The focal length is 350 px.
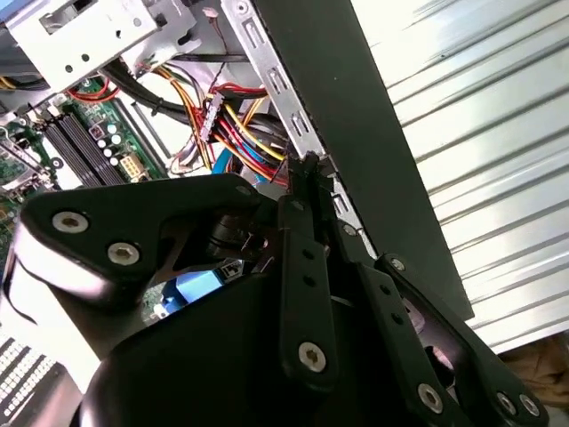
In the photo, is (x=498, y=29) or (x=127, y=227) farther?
(x=498, y=29)

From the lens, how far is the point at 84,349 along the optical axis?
2.50 inches

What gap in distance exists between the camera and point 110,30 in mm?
158

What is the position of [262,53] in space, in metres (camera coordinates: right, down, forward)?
(-0.009, -0.070, 0.154)

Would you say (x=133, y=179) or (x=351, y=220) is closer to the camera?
(x=351, y=220)

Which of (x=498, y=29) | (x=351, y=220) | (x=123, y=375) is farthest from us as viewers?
(x=498, y=29)

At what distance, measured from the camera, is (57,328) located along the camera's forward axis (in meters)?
0.067

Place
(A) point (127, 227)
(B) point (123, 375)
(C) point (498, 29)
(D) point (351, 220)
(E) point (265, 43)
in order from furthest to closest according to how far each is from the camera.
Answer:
(C) point (498, 29) → (D) point (351, 220) → (E) point (265, 43) → (A) point (127, 227) → (B) point (123, 375)

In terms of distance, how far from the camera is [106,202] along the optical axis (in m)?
0.079

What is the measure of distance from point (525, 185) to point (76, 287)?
413 mm

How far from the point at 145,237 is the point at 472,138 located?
0.348m

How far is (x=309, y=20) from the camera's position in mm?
144

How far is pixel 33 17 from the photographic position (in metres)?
0.155

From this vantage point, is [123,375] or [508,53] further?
[508,53]

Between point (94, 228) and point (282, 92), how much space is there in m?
0.115

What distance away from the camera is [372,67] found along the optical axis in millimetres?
152

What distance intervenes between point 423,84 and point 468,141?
0.074 meters

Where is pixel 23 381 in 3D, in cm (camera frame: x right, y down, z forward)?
(-28.8, 18.8, 38.6)

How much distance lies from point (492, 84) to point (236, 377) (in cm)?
35.7

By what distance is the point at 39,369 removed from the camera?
1.306 feet

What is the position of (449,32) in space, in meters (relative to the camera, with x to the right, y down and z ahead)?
(0.144, -0.155, 0.301)

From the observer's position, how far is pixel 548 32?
0.301 meters

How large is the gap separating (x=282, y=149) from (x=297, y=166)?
0.394 feet
